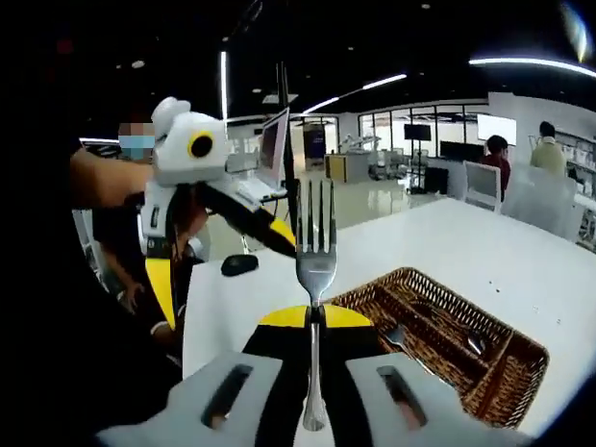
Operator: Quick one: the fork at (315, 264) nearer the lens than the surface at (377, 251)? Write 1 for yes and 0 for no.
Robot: 1
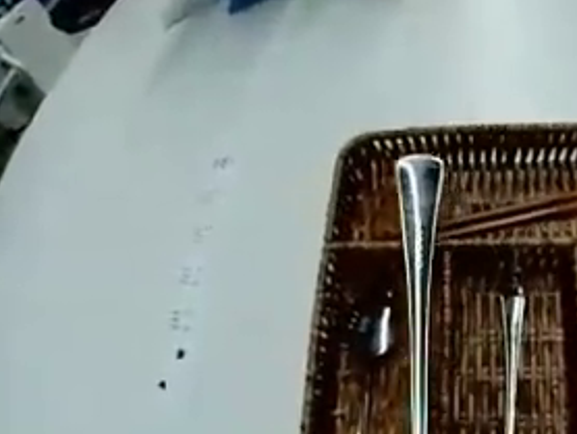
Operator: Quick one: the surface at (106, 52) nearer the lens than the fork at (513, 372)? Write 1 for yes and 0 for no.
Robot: 0
